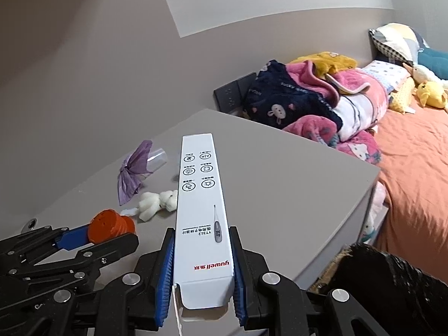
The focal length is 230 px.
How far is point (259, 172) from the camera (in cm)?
35.6
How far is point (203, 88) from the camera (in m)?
0.617
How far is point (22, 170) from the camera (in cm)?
44.0
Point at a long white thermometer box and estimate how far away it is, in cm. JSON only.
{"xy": [199, 210], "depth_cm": 12.0}
